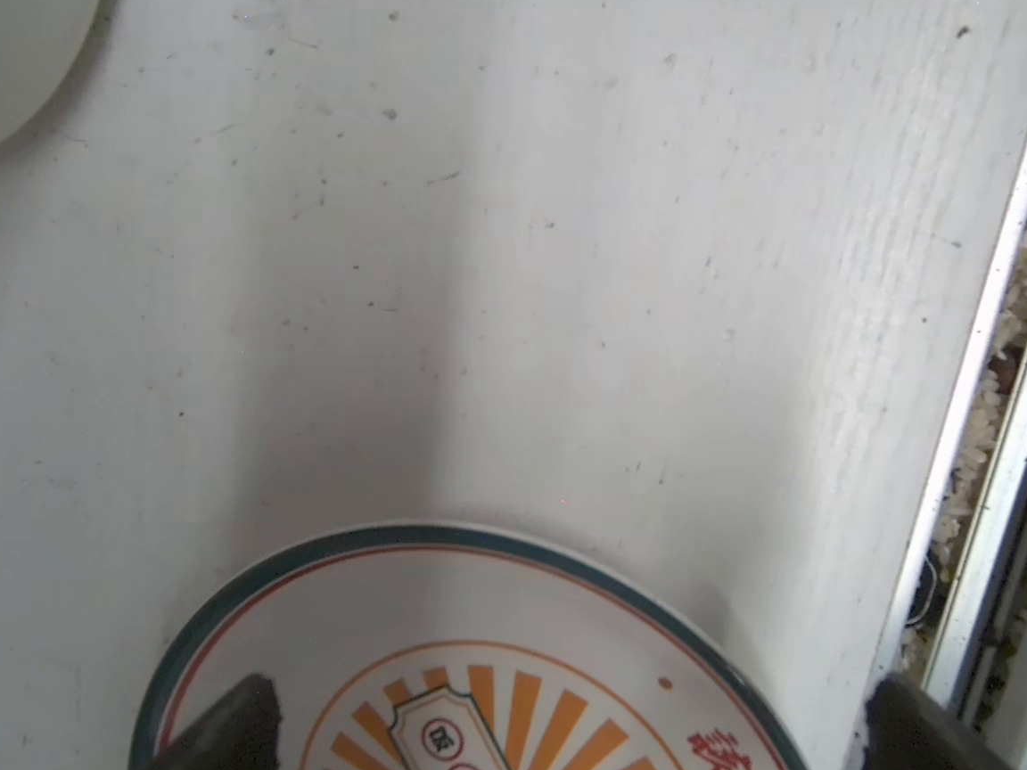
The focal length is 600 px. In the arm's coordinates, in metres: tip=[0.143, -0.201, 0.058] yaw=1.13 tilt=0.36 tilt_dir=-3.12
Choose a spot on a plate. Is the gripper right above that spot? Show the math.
Plate: pixel (529, 749)
Where the gripper would land: (598, 557)
Gap right in the picture ≈ -0.017 m
Gap up in the picture ≈ -0.048 m
Picture right, in the arm's axes = (cos(yaw), sin(yaw)) = (cos(1.13), sin(1.13)) = (0.427, 0.904)
Picture up, in the arm's axes = (-sin(yaw), cos(yaw)) = (-0.904, 0.427)
Move = gap right * picture right + gap up * picture up = -0.017 * (0.427, 0.904) + (-0.048) * (-0.904, 0.427) = (0.036, -0.036) m
Target = tip + move = (0.143, -0.201) + (0.036, -0.036) = (0.179, -0.237) m
Distance to move = sqrt(0.036^2 + (-0.036)^2) = 0.051 m
Lined up (within 0.02 m)? 0.051 >= 0.02, so no
